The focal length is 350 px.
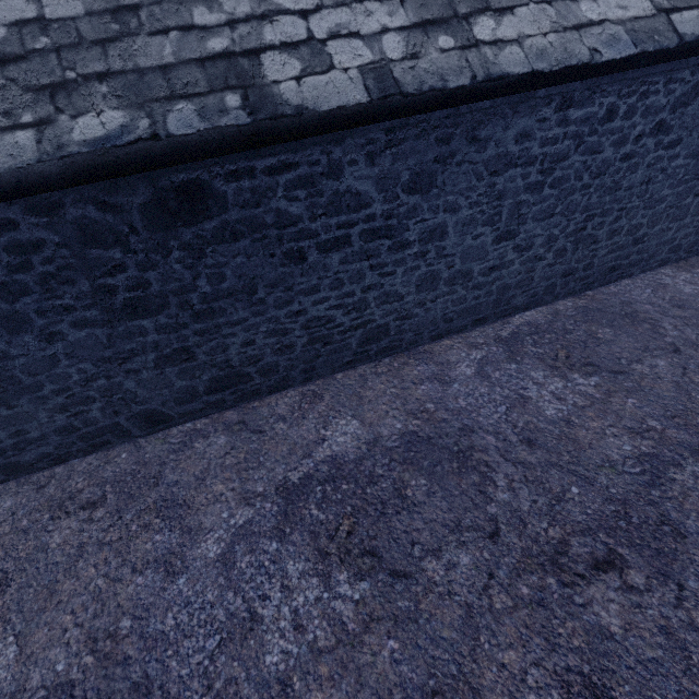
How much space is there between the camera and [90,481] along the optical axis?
12.7 ft

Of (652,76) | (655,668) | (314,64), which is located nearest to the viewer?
(655,668)

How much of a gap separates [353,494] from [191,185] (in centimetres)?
309

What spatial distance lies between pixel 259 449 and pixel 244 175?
2.75 meters

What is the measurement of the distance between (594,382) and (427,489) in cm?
235

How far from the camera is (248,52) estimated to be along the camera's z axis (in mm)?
2795

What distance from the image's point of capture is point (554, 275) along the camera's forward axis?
4.89 meters

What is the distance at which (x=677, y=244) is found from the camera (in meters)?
5.34

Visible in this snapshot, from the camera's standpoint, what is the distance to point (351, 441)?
3.79 meters

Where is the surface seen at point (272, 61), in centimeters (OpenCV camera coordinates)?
(-62, -231, 280)

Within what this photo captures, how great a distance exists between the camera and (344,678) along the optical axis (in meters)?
2.33

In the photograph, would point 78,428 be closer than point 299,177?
No

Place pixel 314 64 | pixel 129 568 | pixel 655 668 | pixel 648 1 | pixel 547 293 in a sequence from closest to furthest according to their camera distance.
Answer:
pixel 655 668, pixel 314 64, pixel 129 568, pixel 648 1, pixel 547 293

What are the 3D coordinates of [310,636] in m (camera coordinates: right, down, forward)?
(-0.28, 2.08, 2.53)

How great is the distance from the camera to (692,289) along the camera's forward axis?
4.98 metres

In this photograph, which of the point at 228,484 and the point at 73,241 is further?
the point at 228,484

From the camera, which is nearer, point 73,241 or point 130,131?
point 130,131

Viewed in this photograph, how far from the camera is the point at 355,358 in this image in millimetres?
4609

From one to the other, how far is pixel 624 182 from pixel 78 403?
6.88m

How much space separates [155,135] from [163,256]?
98cm

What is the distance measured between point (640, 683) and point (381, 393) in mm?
2950

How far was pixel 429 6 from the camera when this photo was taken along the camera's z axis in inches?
122

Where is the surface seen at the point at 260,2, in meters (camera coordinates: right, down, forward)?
(-0.74, -2.86, 2.89)
